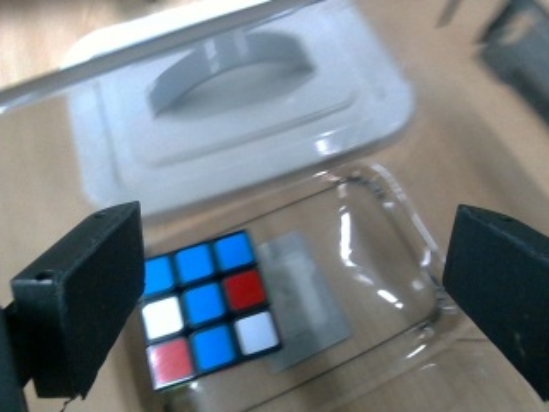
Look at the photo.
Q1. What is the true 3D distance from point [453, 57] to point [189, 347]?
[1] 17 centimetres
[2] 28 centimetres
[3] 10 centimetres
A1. 2

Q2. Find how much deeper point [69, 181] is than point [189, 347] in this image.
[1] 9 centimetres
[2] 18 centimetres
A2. 1

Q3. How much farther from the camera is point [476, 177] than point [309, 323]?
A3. 4 centimetres.

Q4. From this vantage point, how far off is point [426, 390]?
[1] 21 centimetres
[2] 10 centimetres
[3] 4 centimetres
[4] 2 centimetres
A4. 1

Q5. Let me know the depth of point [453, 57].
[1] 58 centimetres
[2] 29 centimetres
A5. 2

